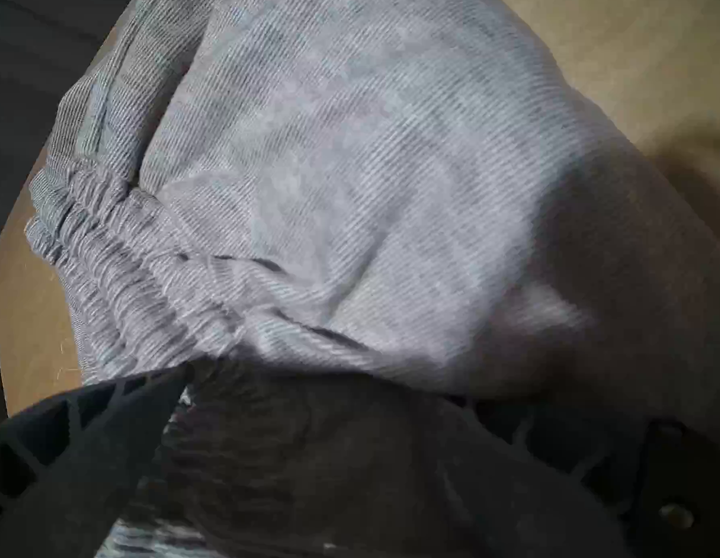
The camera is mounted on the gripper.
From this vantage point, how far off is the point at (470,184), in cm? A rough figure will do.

8 cm.

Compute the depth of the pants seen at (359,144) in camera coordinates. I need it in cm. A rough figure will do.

9 cm.

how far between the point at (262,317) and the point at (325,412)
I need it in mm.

32 mm.

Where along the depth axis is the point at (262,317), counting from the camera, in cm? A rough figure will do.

11 cm.

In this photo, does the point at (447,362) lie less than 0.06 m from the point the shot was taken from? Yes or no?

No.

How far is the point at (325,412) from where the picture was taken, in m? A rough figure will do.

0.11 m.

